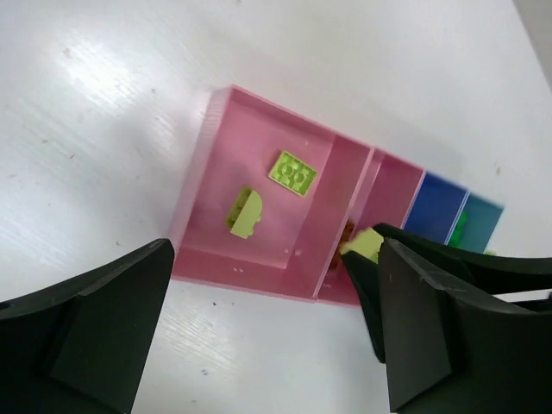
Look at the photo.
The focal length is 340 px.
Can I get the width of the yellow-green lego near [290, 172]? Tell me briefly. Looks like 3.1 centimeters.
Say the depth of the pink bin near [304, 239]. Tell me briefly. About 38.8 centimeters.
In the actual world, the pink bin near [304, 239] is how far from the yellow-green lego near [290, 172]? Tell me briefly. 8.3 centimeters
